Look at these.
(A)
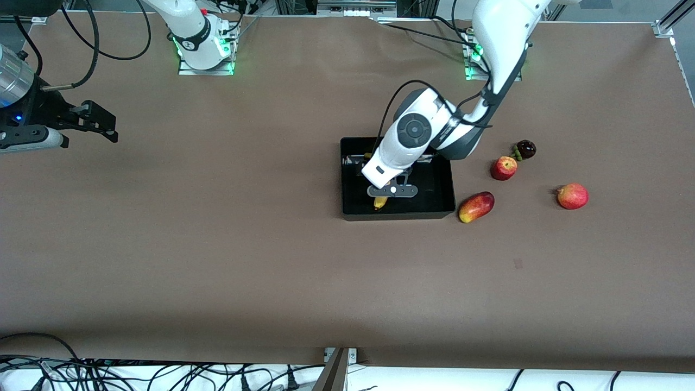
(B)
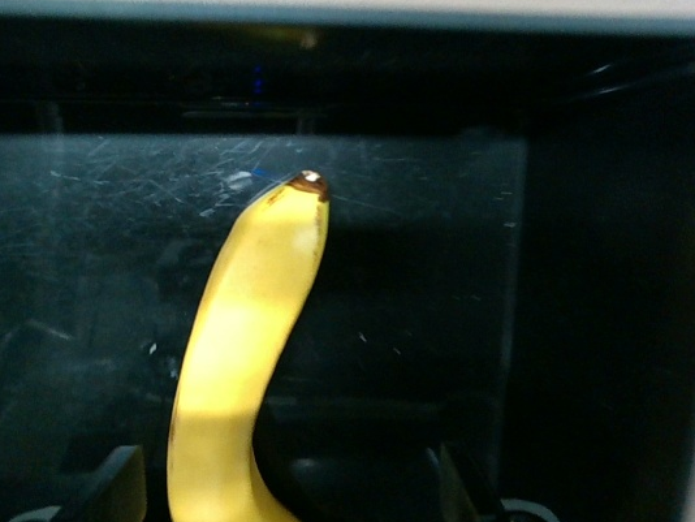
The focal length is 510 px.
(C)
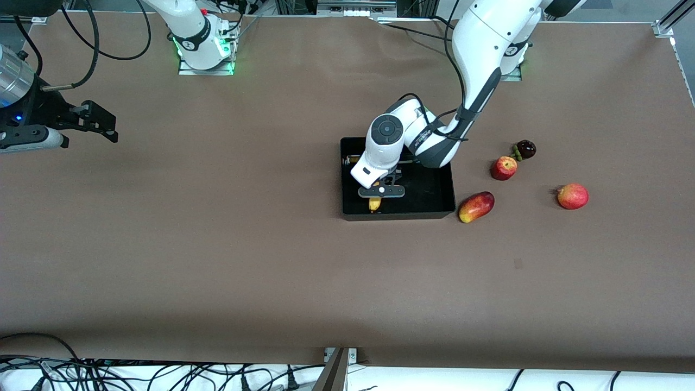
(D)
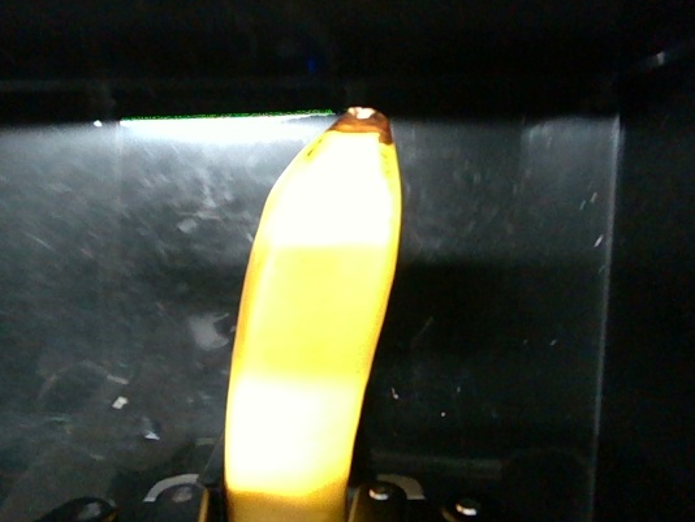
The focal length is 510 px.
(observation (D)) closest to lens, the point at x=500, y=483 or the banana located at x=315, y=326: The banana located at x=315, y=326
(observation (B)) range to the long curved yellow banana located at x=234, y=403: 18.8 centimeters
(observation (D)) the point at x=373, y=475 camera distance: 12.9 centimeters
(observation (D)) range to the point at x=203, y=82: 14.7 centimeters
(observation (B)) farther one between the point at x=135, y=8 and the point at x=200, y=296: The point at x=200, y=296
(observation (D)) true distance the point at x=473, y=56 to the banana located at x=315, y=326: 8.8 centimeters
